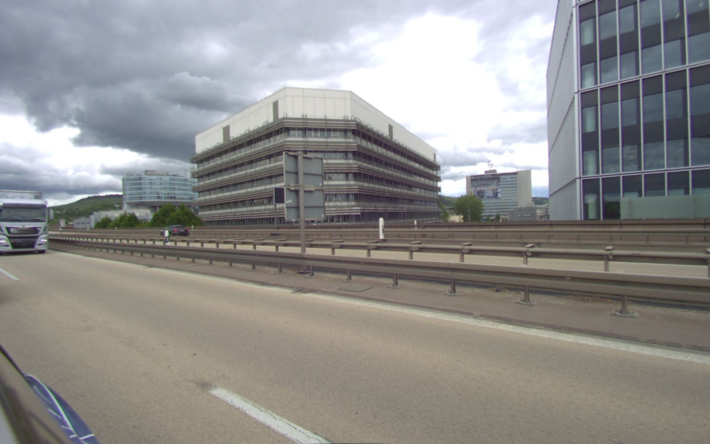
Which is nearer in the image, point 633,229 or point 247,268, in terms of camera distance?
point 247,268

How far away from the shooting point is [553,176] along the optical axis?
6901 cm

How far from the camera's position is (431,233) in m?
23.1

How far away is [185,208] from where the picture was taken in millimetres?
70456

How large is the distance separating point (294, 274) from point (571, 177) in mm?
41543

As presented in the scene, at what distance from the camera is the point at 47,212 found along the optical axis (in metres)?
24.4

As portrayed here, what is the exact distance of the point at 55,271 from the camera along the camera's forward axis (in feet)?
44.2

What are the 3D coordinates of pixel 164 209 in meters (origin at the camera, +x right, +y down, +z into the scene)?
(-37.73, -2.21, 75.25)

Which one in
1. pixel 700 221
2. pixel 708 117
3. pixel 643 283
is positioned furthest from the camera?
pixel 708 117

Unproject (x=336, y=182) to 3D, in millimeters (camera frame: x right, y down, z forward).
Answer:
(-2574, -7545, 75019)

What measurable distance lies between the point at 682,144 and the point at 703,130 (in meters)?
1.63

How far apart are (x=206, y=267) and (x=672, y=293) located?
40.2 ft

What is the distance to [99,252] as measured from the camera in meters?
21.6

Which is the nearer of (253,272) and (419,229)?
(253,272)

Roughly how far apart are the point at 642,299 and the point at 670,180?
118 feet

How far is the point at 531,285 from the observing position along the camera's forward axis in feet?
21.4

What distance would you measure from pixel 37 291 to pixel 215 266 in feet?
15.9

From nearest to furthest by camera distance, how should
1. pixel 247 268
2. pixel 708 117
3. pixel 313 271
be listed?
1. pixel 313 271
2. pixel 247 268
3. pixel 708 117

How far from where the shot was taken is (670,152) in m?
32.4

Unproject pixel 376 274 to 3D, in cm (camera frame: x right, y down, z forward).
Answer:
(65, 125, 890)

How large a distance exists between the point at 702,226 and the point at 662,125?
22336 mm

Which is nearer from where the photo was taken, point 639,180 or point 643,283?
point 643,283

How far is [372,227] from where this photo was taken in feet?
90.8
